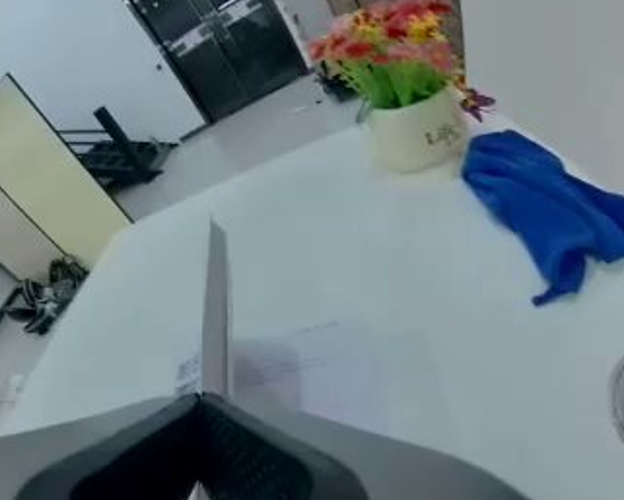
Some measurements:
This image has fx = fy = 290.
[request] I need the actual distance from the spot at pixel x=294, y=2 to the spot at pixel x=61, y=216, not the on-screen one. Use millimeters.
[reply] 3679
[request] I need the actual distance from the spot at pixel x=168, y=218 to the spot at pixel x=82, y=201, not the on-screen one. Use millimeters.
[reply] 2117
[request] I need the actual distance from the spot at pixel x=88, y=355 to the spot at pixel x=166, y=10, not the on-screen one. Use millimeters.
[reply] 5354
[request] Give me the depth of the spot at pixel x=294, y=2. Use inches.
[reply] 122.5
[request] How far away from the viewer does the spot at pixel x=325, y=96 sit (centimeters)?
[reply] 335.8
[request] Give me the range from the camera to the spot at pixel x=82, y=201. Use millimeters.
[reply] 1911
